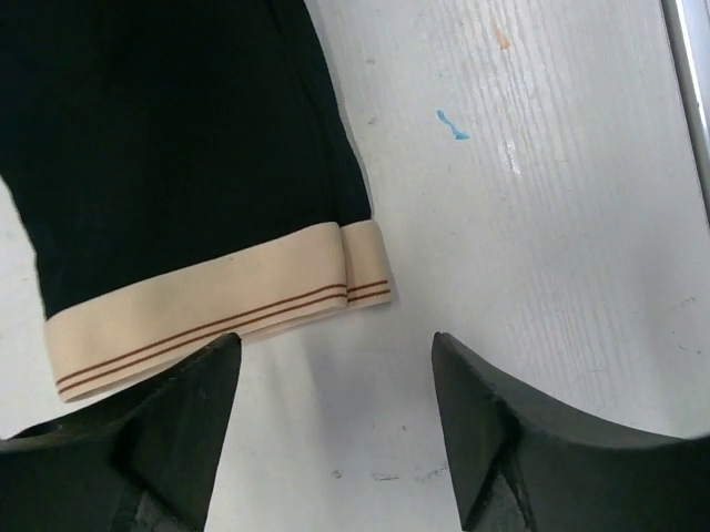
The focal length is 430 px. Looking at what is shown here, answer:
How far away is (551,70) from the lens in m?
0.16

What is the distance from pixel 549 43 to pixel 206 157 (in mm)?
148

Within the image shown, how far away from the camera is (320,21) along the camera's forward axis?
17.8 centimetres

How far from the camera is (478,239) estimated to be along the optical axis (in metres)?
0.18

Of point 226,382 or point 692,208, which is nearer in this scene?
point 226,382

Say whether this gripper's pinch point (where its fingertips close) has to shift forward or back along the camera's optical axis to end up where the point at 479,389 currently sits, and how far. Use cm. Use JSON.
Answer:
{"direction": "back", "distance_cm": 5.1}

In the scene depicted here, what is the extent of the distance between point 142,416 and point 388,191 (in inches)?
5.04

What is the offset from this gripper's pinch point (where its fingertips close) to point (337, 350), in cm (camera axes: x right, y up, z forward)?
(-0.3, -1.2, 4.4)

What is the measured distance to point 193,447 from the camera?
0.345 feet

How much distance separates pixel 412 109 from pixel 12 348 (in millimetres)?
234

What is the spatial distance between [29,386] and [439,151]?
0.24 metres

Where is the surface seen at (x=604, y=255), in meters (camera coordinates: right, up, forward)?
(0.095, 0.006, 0.169)

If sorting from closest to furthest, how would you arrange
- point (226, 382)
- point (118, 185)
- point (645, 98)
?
point (226, 382) < point (645, 98) < point (118, 185)

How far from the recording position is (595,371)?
0.17 meters

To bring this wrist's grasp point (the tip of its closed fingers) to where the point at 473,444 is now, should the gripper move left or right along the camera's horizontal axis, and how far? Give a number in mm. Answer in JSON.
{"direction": "right", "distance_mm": 35}

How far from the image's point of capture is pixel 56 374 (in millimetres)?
182

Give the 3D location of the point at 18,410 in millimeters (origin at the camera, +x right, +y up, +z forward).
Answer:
(-183, -75, 227)

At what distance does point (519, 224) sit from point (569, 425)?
0.365 ft

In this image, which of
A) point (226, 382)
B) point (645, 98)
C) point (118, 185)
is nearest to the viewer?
point (226, 382)

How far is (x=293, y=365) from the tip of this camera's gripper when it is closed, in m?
0.06

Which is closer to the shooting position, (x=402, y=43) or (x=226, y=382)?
(x=226, y=382)

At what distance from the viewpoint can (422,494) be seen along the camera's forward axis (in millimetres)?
193

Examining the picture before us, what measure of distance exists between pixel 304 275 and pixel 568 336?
0.367ft

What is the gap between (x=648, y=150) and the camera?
162 millimetres

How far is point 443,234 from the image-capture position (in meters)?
0.18

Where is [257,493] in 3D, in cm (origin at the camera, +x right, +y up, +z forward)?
(-5.1, -10.9, 20.8)
